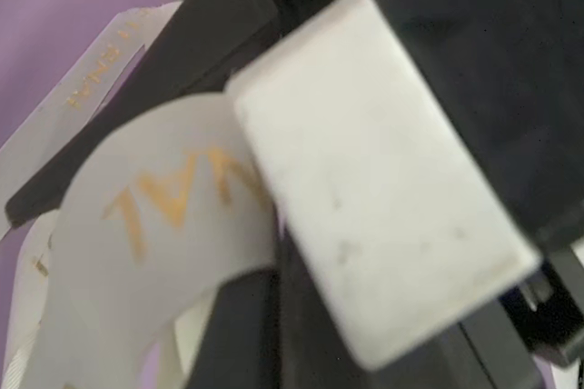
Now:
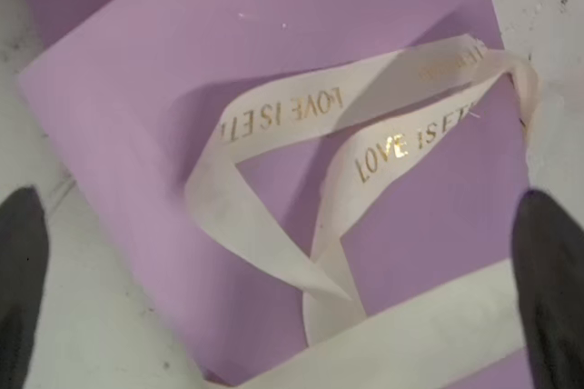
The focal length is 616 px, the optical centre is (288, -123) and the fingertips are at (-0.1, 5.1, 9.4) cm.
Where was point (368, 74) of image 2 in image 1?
[11, 163]
